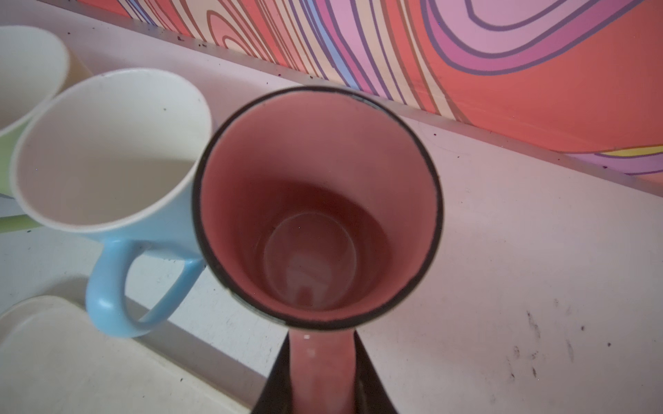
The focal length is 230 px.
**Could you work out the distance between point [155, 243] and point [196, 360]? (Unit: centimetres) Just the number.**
10

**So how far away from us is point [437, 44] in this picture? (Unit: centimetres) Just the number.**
22

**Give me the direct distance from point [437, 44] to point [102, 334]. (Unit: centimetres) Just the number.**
36

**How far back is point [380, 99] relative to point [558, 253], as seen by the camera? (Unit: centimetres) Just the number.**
8

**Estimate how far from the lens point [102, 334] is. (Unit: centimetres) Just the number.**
16

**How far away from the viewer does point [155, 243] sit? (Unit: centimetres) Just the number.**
11

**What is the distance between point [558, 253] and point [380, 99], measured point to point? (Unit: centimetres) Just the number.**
22

